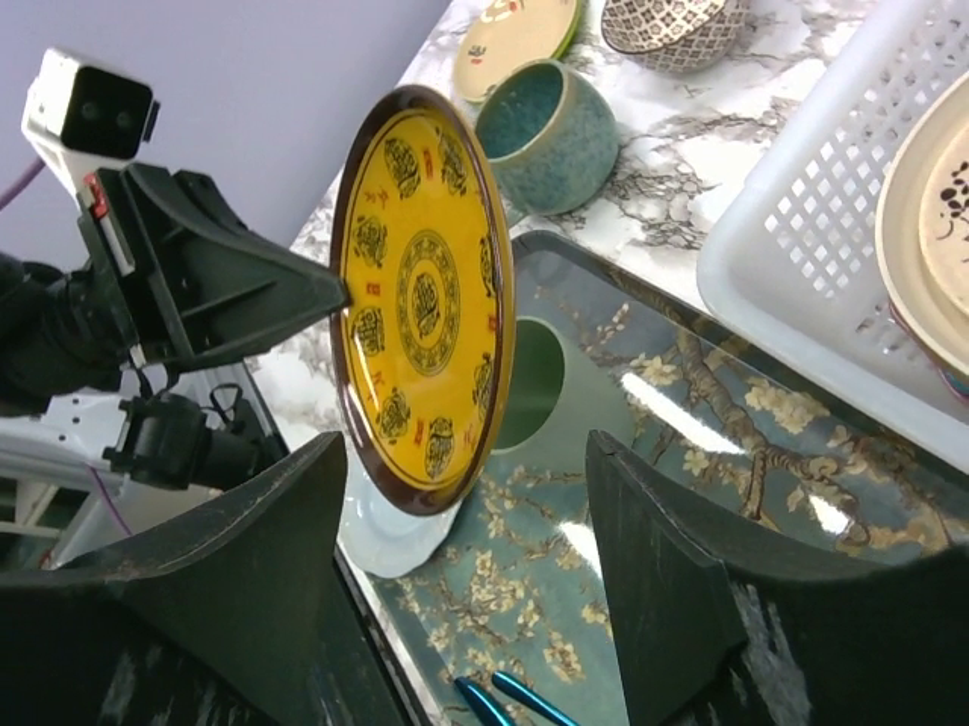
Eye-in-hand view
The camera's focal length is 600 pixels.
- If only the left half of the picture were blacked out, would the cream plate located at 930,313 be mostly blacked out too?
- no
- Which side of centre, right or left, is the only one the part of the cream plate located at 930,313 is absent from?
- left
